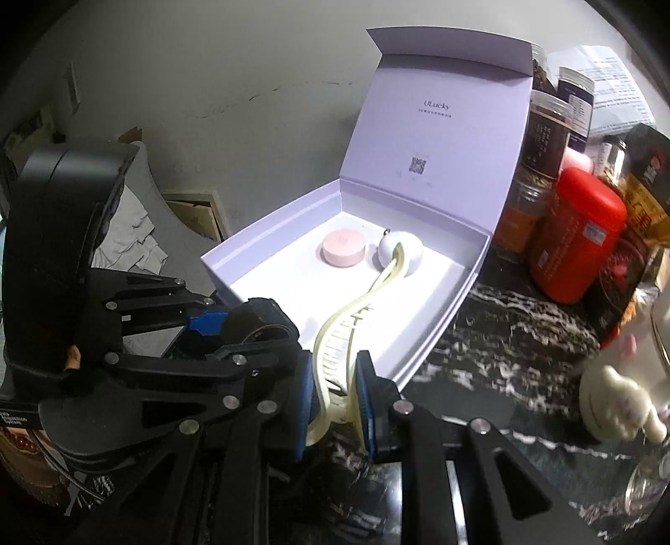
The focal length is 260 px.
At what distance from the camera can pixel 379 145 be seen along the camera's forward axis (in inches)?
11.66

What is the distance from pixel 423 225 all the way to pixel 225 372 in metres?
0.274

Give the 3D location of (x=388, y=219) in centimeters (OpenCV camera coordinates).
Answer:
(7.4, -9.3, 32.8)

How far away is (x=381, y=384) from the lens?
94 mm

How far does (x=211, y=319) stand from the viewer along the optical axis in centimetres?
13.8

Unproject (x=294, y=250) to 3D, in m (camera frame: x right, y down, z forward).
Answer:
(-0.049, -0.051, 0.325)

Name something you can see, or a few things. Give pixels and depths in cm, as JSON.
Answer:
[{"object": "dark marbled counter", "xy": [514, 332], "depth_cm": 21.8}]

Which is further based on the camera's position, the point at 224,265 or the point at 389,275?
the point at 224,265

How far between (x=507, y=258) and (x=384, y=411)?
1.034 ft

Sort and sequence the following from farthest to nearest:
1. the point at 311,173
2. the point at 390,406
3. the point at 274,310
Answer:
the point at 311,173, the point at 274,310, the point at 390,406

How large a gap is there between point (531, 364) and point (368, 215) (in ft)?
0.918

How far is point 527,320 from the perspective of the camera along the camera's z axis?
0.734ft

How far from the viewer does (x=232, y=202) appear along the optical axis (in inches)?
28.92

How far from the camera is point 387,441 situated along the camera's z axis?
0.068 meters

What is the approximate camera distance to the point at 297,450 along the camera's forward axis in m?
0.067

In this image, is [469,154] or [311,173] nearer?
[469,154]

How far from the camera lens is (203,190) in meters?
0.757

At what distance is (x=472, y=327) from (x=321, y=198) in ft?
0.818
